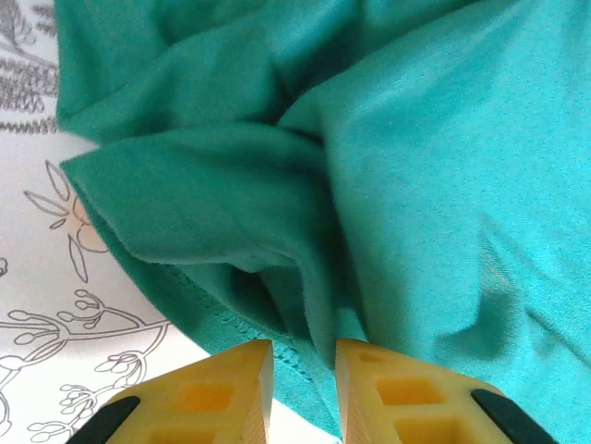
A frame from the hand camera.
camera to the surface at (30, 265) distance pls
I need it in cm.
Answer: 9 cm
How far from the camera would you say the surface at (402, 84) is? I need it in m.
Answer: 0.09 m
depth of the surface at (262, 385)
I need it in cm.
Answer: 8 cm
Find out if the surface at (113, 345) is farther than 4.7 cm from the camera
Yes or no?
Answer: yes
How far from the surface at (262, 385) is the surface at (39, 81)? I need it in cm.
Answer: 9 cm
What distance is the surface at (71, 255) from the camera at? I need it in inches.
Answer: 4 in
